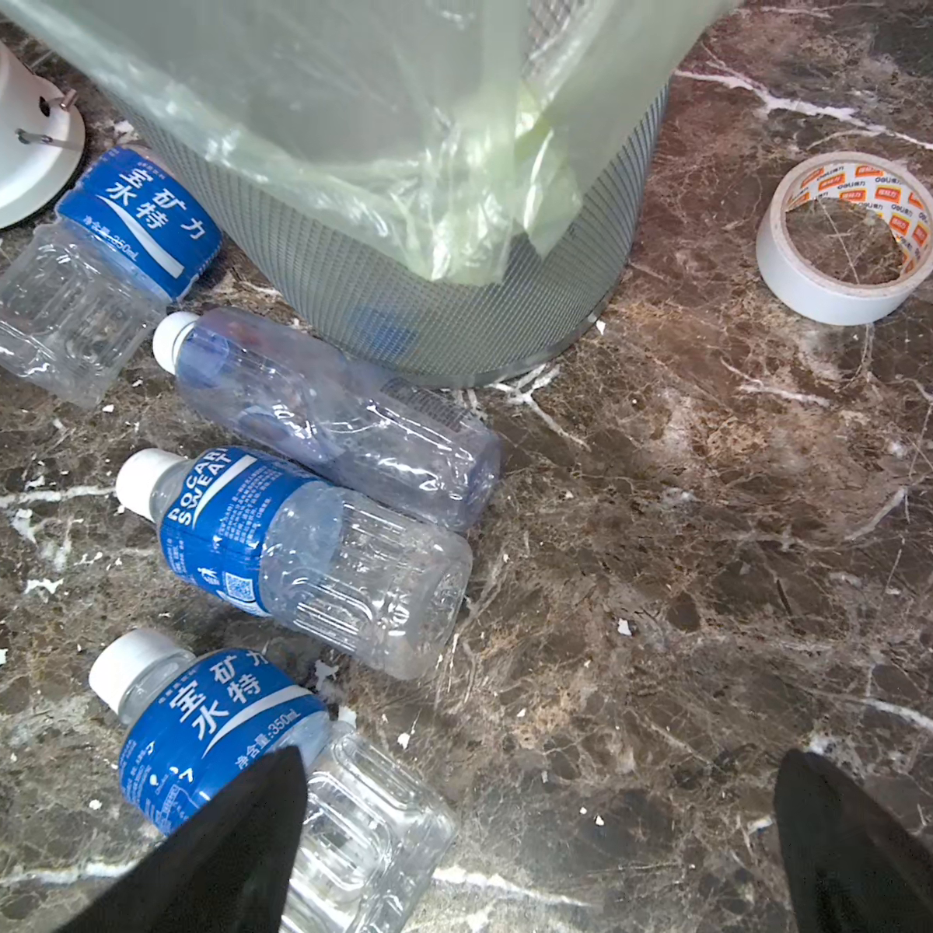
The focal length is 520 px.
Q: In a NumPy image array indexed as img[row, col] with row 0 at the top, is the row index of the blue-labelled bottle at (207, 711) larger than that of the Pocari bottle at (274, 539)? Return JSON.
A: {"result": "yes"}
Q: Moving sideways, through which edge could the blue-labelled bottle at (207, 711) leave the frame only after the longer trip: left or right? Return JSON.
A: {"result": "right"}
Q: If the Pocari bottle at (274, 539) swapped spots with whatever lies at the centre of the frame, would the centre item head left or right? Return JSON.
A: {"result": "left"}
